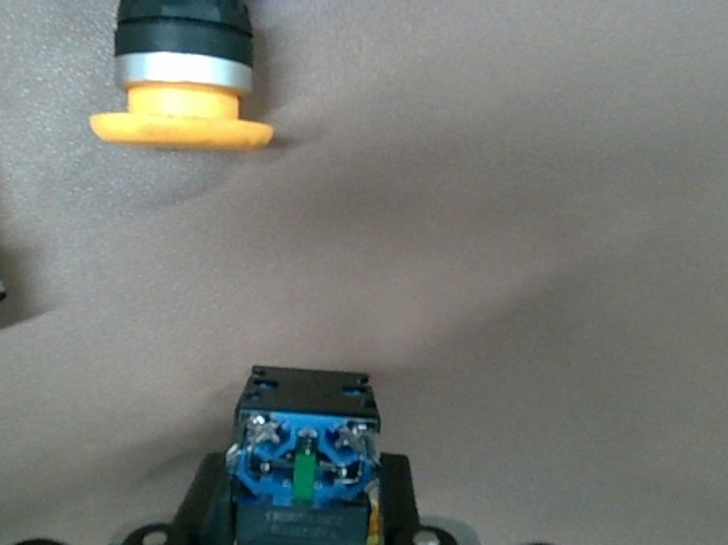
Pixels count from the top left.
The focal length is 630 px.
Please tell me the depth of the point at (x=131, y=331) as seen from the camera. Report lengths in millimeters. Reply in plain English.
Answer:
165 millimeters, roughly.
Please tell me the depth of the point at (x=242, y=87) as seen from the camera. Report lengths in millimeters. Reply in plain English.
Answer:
132 millimeters, roughly.
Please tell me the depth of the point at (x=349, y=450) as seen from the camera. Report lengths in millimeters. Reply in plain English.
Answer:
146 millimeters, roughly.
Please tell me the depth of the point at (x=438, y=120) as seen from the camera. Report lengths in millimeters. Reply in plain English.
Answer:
161 millimeters, roughly.
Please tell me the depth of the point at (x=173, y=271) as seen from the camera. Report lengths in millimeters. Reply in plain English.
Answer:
163 millimeters, roughly.
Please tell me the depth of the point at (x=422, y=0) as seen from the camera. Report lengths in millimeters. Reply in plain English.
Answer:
154 millimeters, roughly.
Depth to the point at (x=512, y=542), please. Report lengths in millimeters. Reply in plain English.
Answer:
Approximately 189 millimeters.
